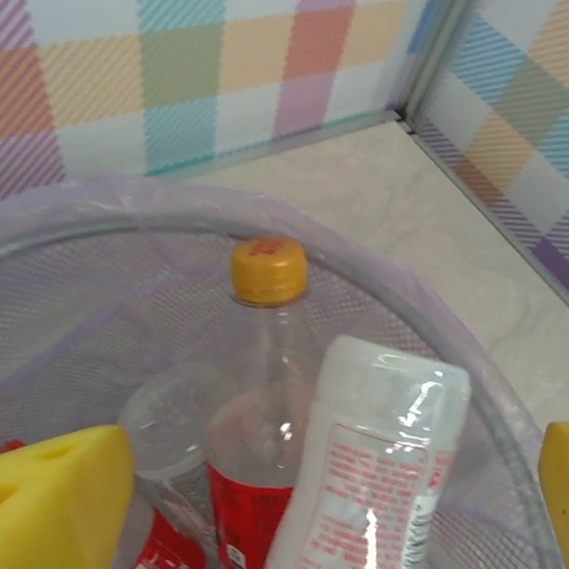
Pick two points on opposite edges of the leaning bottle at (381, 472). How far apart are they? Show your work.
Real span ≈ 4.9 cm
Opposite edges: (303, 450), (440, 490)
Span in pixels = √((440 - 303)² + (490 - 450)²) = 143 px
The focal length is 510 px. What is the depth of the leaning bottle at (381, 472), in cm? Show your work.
Distance = focal length · real span / span in pixels = 510 · 4.9 / 143 = 17.5 cm
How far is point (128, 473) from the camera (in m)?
0.093
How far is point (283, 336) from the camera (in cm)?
20.9
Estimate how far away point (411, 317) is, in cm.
20.7
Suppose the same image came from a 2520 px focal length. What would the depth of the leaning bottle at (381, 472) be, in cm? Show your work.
Distance = focal length · real span / span in pixels = 2520 · 4.9 / 143 = 86.3 cm
